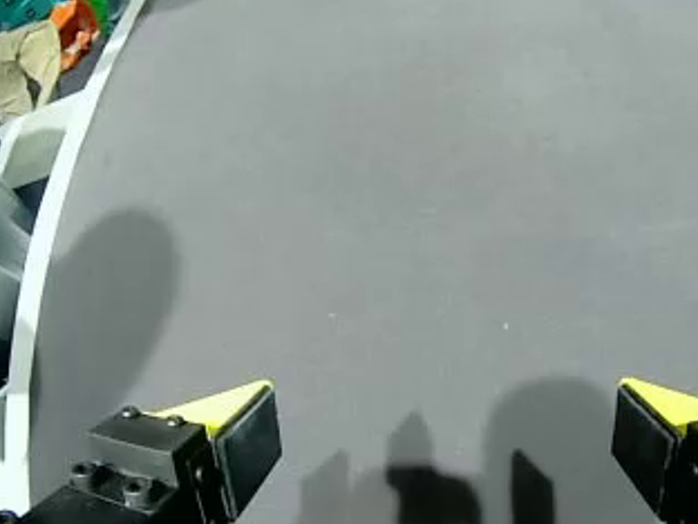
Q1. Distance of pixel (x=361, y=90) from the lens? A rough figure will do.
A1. 347mm

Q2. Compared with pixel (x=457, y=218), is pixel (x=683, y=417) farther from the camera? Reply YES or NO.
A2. NO

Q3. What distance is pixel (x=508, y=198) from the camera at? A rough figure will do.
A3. 280mm

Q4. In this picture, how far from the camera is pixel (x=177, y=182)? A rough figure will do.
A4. 350mm

